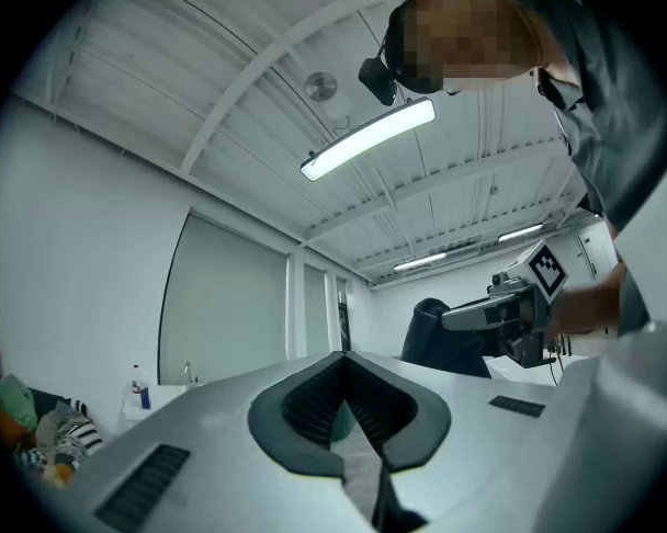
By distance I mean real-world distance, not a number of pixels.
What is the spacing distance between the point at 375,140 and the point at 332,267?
101.83 inches

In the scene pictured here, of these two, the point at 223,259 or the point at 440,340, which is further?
the point at 223,259

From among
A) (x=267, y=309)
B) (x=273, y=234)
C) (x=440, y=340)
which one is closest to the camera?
(x=440, y=340)

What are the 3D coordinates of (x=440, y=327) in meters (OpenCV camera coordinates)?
(0.142, 0.081, 0.188)

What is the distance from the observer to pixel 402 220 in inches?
88.12

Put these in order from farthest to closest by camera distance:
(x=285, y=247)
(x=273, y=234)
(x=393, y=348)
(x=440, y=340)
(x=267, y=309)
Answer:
(x=393, y=348)
(x=285, y=247)
(x=273, y=234)
(x=267, y=309)
(x=440, y=340)

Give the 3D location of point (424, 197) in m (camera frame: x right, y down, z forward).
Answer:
(1.282, -0.990, 2.087)

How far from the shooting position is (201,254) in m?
1.52

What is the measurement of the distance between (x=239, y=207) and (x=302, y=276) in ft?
4.40

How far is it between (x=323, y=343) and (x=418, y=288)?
2.93 metres

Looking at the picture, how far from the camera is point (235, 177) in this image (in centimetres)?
156.9

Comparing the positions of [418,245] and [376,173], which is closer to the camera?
[376,173]

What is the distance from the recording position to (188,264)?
1.38 m

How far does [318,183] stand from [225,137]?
109.0 centimetres

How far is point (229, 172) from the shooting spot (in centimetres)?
150.7

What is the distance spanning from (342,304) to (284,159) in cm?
313.2

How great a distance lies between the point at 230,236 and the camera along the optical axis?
189.4cm

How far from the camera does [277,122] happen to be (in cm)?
113.4

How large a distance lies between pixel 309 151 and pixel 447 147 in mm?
1459

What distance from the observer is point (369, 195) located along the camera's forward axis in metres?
2.06

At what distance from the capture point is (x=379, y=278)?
15.561ft

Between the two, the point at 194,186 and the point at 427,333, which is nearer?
the point at 427,333

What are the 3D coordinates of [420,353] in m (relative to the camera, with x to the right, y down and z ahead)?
(0.116, 0.116, 0.188)
